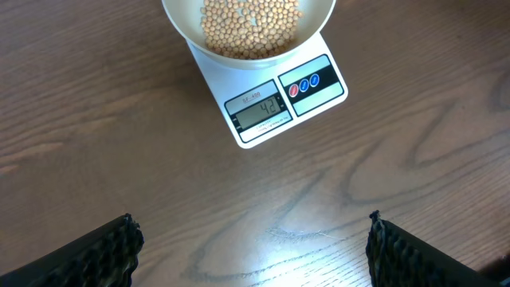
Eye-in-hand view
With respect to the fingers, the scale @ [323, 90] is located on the right.
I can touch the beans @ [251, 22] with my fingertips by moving 0.7 centimeters left, 6.7 centimeters up and 25.1 centimeters forward.
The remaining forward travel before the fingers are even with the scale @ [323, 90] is 24.3 centimeters.
